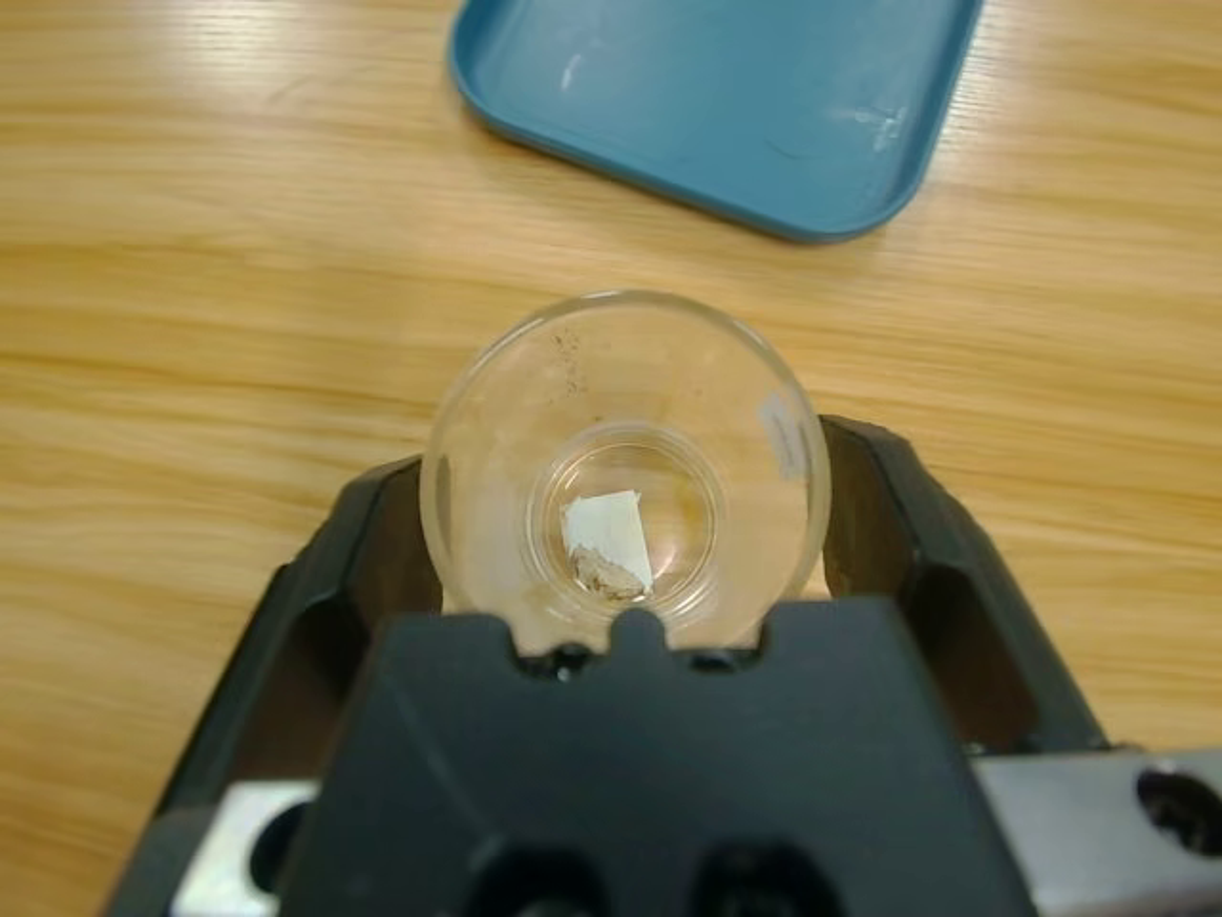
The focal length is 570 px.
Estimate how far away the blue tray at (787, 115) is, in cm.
19.7
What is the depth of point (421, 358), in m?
0.194
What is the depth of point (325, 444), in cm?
19.0
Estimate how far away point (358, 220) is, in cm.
20.2
